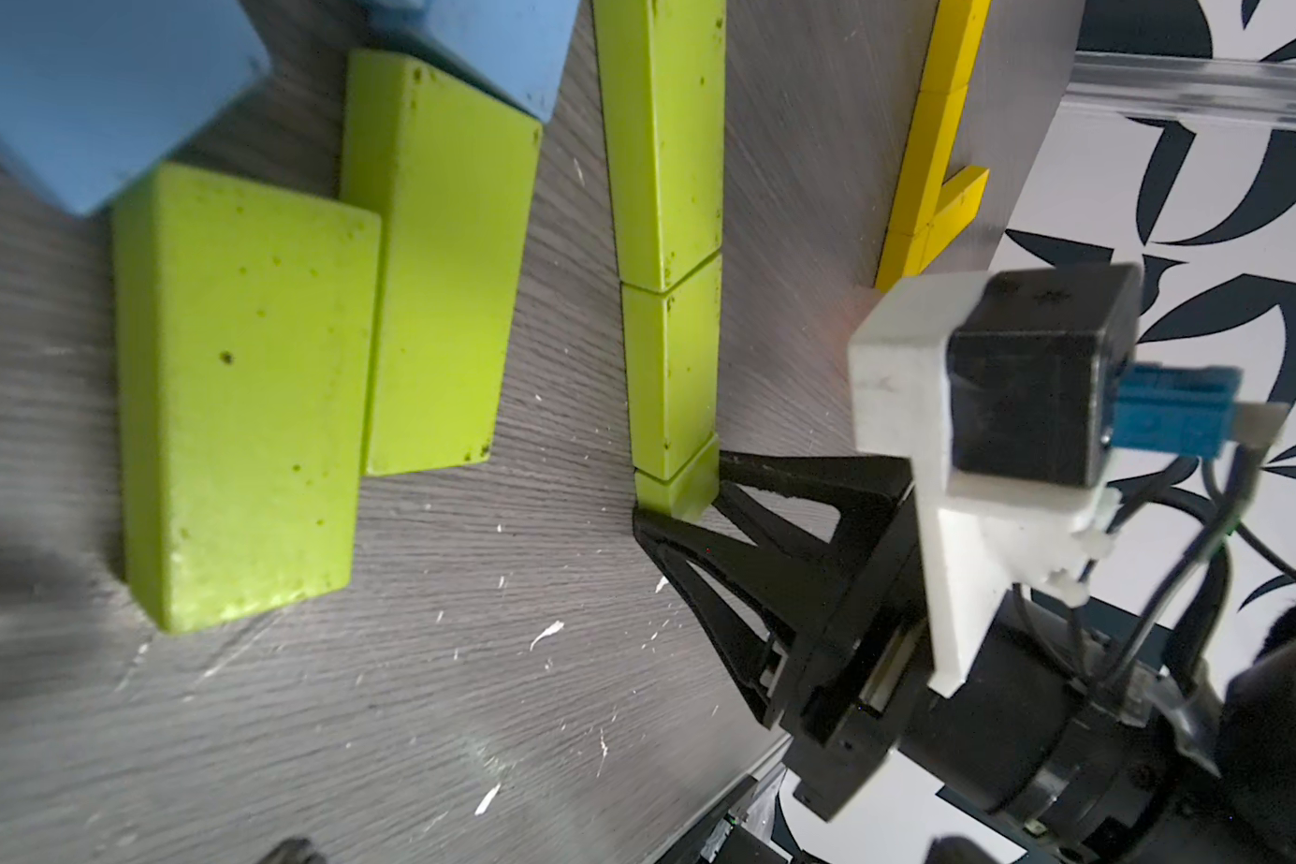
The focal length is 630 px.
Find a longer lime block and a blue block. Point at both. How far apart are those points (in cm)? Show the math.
Longer lime block: pixel (243, 265), depth: about 8.1 cm
Blue block: pixel (81, 73), depth: about 6.2 cm
Gap in the image plane: about 1.2 cm
Depth gap = 8.1 - 6.2 = 1.9 cm
Distance = sqrt(gap in the image plane^2 + depth gap^2) = sqrt(1.2^2 + 1.9^2) = 2.2 cm
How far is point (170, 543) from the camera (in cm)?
8.7
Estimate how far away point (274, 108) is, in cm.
8.9
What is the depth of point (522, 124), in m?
0.106
